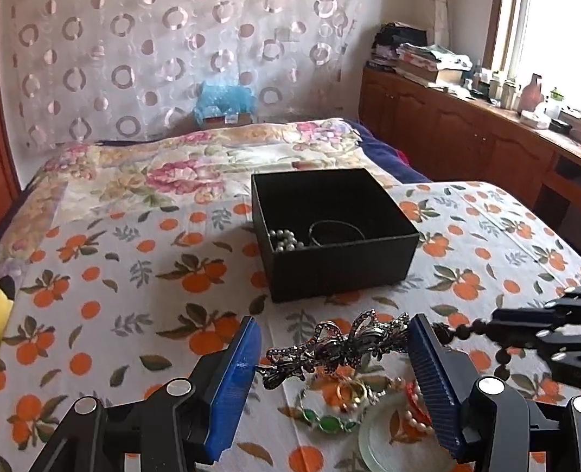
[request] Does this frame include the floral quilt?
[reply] yes
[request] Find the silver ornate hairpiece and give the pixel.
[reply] (336, 348)
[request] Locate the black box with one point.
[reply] (333, 233)
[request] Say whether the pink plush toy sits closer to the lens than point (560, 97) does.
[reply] I can't tell, because I don't see any pink plush toy.
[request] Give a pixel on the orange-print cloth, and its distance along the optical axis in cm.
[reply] (119, 303), 26.6 centimetres
